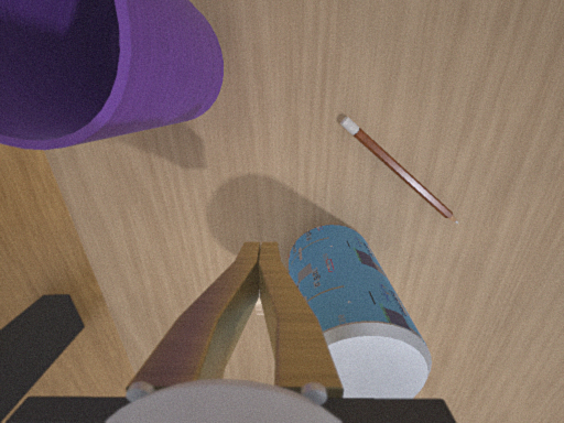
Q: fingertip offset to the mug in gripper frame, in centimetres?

Left by 10.1 cm, up by 9.2 cm, forward by 4.8 cm

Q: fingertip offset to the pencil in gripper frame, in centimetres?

Right by 9.7 cm, up by 3.0 cm, forward by 7.9 cm

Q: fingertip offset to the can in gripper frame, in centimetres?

Right by 4.9 cm, down by 2.2 cm, back by 1.4 cm

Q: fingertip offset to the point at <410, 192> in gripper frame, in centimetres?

Right by 11.5 cm, up by 0.9 cm, forward by 8.6 cm

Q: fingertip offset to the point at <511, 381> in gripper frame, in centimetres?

Right by 29.0 cm, down by 23.5 cm, forward by 9.2 cm

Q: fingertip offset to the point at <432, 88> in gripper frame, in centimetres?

Right by 11.4 cm, up by 8.5 cm, forward by 8.4 cm

